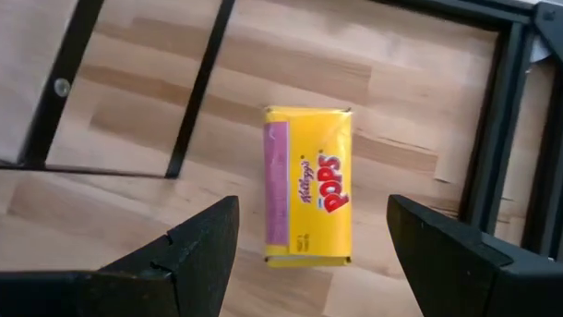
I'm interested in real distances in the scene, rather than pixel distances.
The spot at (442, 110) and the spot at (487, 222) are 0.10m apart.
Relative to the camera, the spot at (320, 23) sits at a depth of 0.27m.
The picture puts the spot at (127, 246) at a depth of 0.26m.
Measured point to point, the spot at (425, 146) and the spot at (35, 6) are 0.27m apart.
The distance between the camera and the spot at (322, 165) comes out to 0.13m.
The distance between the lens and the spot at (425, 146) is 0.26m.
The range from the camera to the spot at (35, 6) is 0.12m.
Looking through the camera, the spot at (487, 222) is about 0.23m away.
